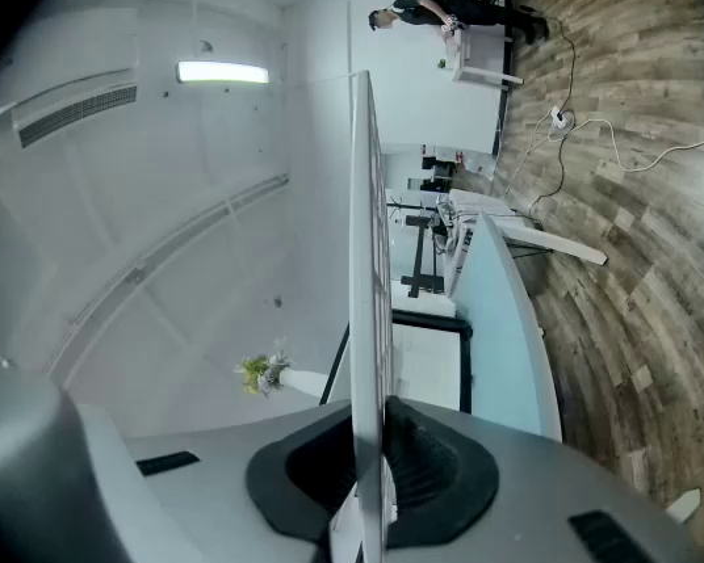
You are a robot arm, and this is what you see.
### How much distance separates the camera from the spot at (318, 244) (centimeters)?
Depth: 396.1 cm.

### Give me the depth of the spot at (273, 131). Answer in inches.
Roughly 116.1 in from the viewpoint.

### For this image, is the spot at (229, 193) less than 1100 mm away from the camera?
no

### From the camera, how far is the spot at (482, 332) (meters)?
Around 0.540 m.

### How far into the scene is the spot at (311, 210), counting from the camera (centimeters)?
Looks like 360.9 cm.

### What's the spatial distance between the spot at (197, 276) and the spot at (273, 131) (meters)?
About 2.601 m apart.

